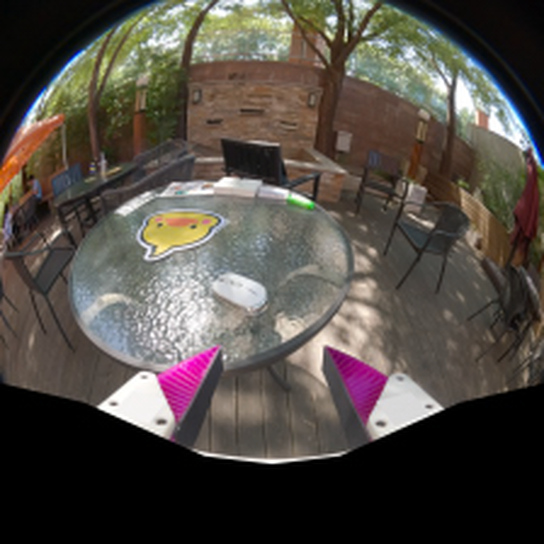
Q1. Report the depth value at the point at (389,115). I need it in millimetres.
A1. Depth: 3297 millimetres.

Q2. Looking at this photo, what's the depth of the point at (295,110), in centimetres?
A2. 325.6 centimetres, roughly.

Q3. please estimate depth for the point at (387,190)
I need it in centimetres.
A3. The point at (387,190) sits about 225.5 centimetres away.

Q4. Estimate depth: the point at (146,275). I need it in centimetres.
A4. The point at (146,275) sits about 37.3 centimetres away.

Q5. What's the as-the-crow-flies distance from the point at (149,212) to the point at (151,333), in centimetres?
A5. Approximately 45.4 centimetres.

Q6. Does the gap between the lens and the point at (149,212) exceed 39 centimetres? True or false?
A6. true

